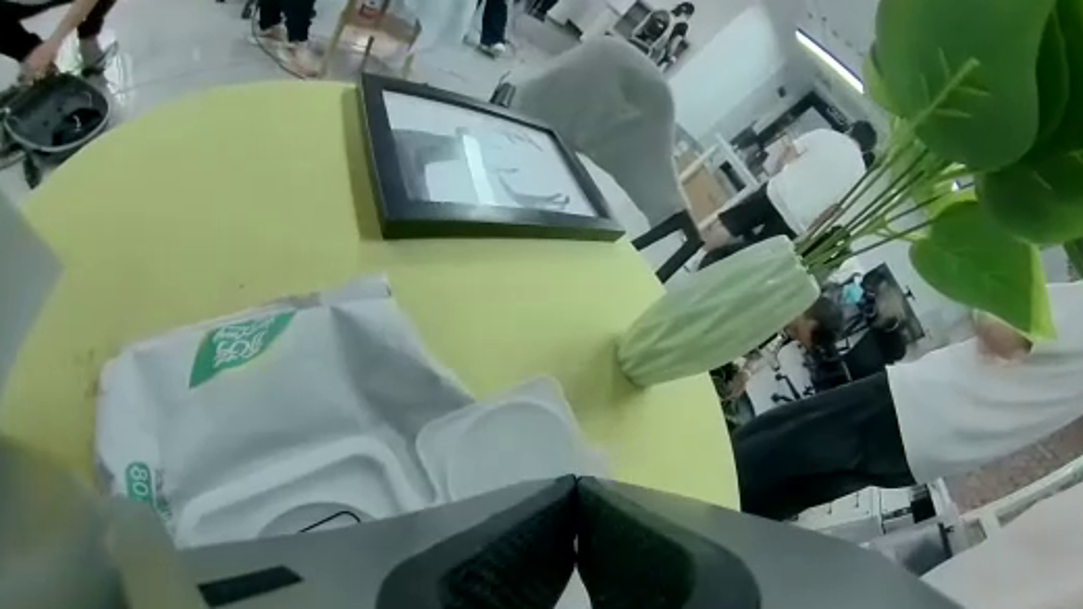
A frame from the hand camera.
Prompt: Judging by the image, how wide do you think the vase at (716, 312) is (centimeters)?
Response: 5.5

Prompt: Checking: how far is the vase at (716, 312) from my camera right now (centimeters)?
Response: 15.7

